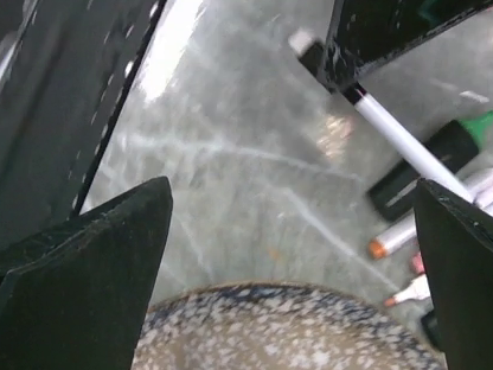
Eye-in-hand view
In this picture, the green cap is left of the gripper or right?
Options: left | right
right

Camera distance of the green cap?
Options: 0.29 meters | 0.60 meters | 1.23 meters | 2.55 meters
0.29 meters

